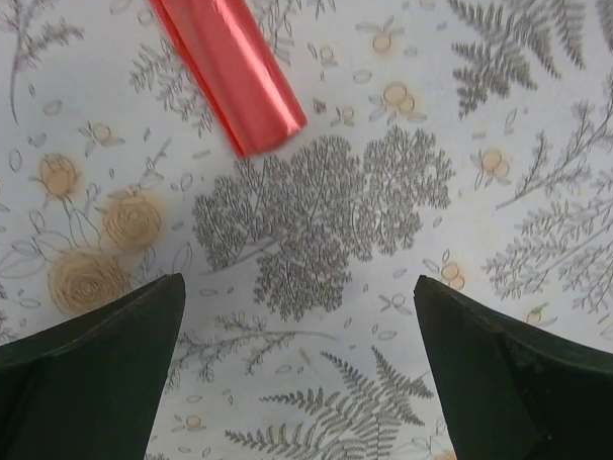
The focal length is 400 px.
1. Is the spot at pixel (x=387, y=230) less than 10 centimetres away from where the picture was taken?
No
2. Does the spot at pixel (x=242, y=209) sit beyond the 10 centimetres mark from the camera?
Yes
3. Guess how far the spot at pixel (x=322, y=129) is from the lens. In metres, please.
0.192 metres
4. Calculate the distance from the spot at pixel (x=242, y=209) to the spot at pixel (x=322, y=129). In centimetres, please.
5.5 centimetres
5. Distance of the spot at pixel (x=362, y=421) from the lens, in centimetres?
22.6 centimetres
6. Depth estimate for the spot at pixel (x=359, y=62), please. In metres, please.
0.187 metres
